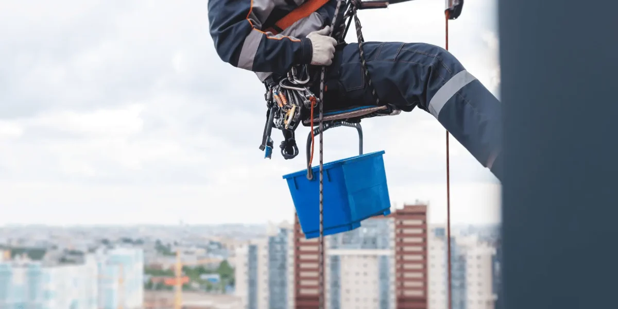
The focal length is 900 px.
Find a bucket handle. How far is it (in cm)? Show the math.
Position in the image: (326, 127)
Endpoints: (306, 155), (359, 123)
Size in pixels = √((359 − 306)² + (155 − 123)²) = 62 px
Physical size ≈ 22.2 cm
Depth = focal length × physical size / size in pixels = 900 × 22.2 / 62 = 322.3 cm
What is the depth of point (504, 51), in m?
1.606
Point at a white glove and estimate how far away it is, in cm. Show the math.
Position in the image: (322, 47)
Endpoints: (321, 30), (323, 65)
Size in pixels = √((323 − 321)² + (65 − 30)²) = 35 px
Physical size ≈ 11.4 cm
Depth = focal length × physical size / size in pixels = 900 × 11.4 / 35 = 293.1 cm
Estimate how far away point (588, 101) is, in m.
1.588
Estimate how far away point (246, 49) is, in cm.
289.1
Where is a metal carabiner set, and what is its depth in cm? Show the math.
Position in the image: (287, 109)
Endpoints: (269, 157), (302, 66)
Size in pixels = √((302 − 269)² + (157 − 66)²) = 97 px
Physical size ≈ 33.2 cm
Depth = focal length × physical size / size in pixels = 900 × 33.2 / 97 = 308.0 cm
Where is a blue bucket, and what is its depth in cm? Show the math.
Position in the image: (341, 194)
Endpoints: (296, 210), (385, 178)
Size in pixels = √((385 − 296)² + (210 − 178)²) = 95 px
Physical size ≈ 33.4 cm
Depth = focal length × physical size / size in pixels = 900 × 33.4 / 95 = 316.4 cm
